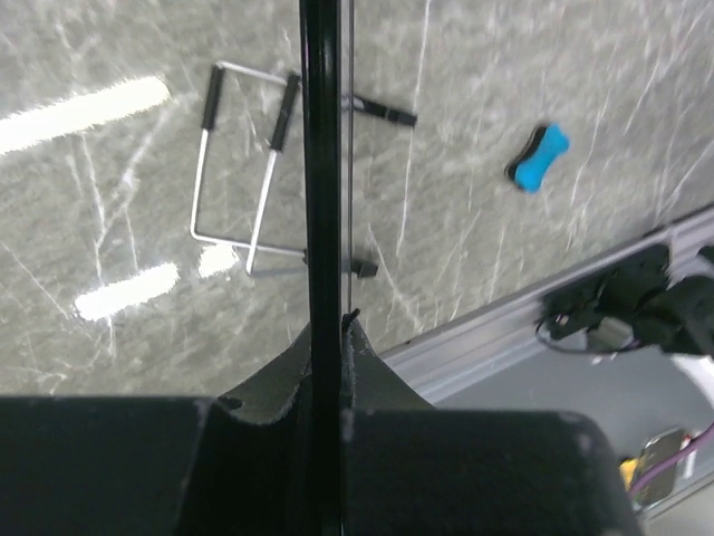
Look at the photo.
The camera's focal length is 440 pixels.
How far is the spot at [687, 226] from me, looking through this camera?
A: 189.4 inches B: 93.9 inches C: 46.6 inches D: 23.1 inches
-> D
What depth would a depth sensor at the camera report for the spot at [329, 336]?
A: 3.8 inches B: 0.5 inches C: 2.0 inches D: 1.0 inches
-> A
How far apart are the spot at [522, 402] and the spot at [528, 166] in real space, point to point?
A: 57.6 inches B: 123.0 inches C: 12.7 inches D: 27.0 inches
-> C
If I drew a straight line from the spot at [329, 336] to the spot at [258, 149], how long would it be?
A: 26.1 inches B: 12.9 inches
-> B
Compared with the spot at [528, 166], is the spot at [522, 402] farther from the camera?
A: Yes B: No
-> A
